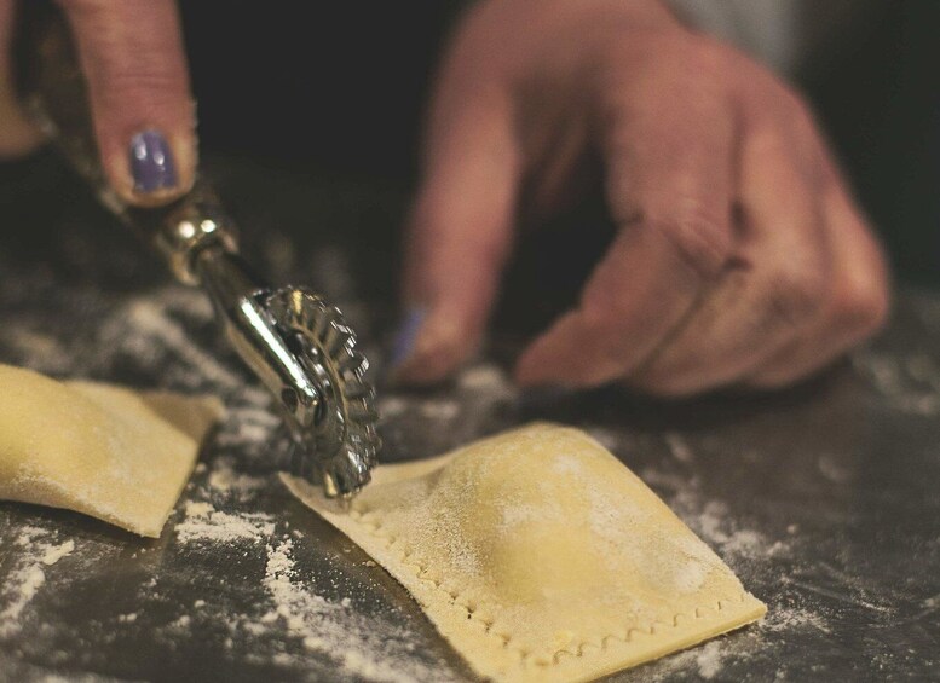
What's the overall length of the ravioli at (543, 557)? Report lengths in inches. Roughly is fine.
about 3 in

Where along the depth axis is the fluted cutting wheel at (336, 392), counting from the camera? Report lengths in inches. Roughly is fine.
about 10 in

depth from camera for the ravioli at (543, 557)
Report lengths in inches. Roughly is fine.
about 9 in

